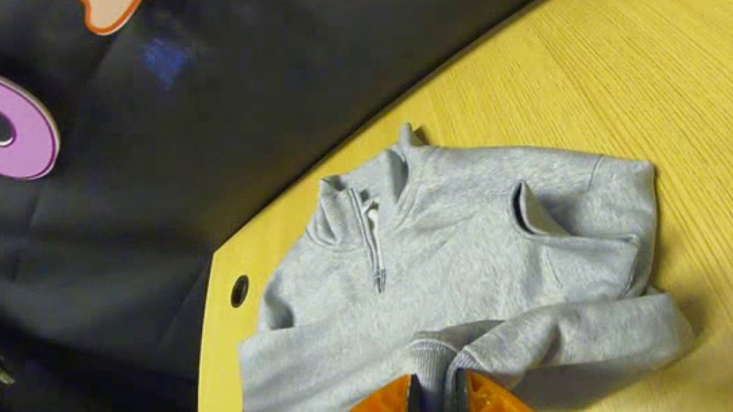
From the look of it, the point at column 229, row 403 is 536 mm from the camera.
A straight line from the point at column 212, row 12 to the point at column 629, row 195 would be 429 mm long.
Measured from the camera, the point at column 629, row 195 is 227 mm away.
From the look of it, the point at column 276, row 331 is 425 mm from the camera.
